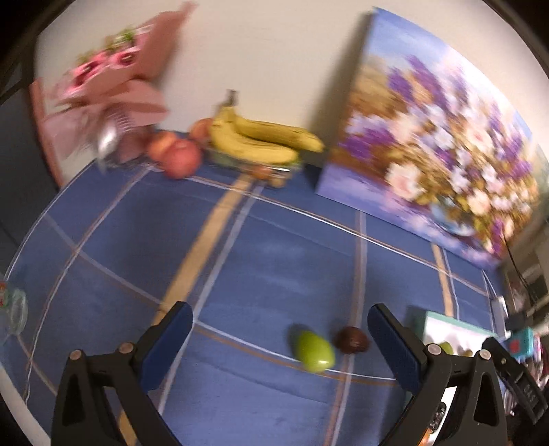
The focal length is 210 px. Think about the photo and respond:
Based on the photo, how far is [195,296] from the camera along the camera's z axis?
239mm

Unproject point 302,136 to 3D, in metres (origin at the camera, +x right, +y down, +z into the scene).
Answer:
(0.042, -0.182, 0.332)

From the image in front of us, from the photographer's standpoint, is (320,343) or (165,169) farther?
(165,169)

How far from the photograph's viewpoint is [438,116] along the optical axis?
233mm

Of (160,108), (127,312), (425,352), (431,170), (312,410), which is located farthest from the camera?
(431,170)

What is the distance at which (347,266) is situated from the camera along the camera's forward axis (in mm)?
305

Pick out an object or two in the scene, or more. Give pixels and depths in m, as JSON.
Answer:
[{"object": "green fruit", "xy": [316, 351], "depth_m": 0.199}, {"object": "blue cloth", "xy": [275, 261], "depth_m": 0.289}, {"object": "dark brown fruit", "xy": [352, 340], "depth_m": 0.216}]

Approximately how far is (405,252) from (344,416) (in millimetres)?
303

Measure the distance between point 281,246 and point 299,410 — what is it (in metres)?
0.222

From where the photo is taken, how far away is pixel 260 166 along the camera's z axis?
1.189ft

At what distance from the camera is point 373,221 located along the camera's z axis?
37.9 centimetres

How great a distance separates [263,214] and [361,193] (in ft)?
0.621

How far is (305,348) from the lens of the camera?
202 millimetres

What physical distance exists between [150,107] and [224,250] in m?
0.247

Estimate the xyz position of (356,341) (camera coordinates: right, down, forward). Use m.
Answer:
(0.093, 0.118, 0.216)

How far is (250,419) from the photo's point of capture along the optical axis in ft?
0.545

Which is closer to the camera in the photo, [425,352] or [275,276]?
[425,352]

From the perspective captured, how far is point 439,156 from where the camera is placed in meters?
0.276
